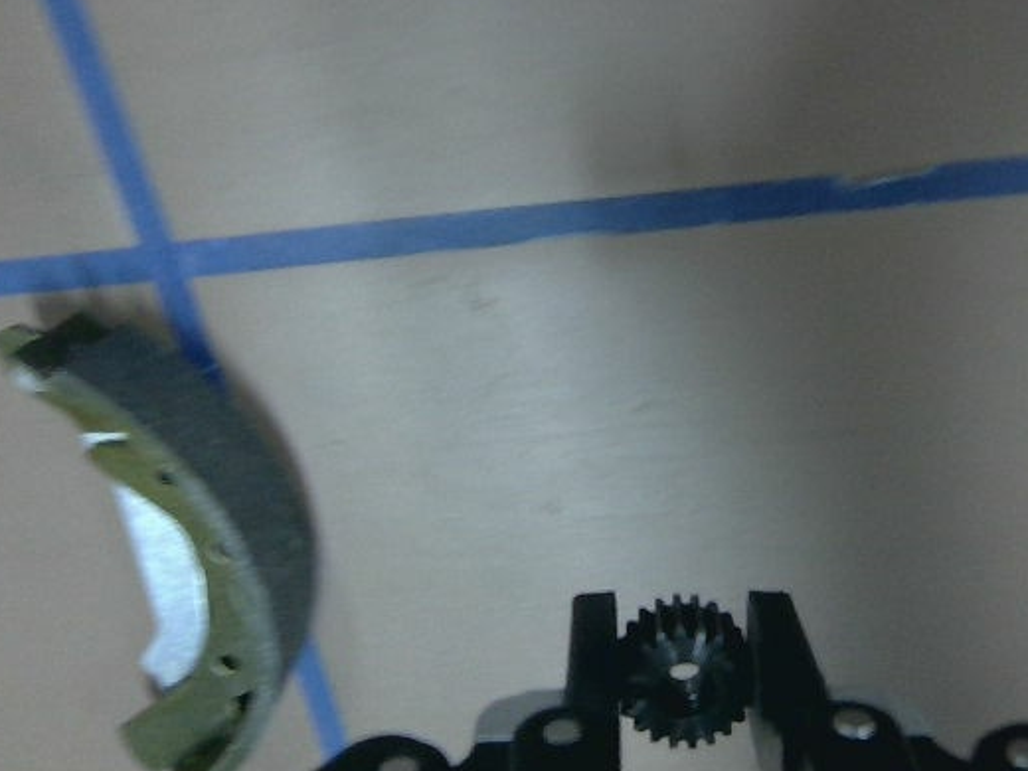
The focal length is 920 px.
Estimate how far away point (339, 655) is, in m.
0.293
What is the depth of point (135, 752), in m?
0.285
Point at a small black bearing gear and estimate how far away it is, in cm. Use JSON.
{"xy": [686, 692], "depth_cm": 12.3}
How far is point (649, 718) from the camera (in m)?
0.113
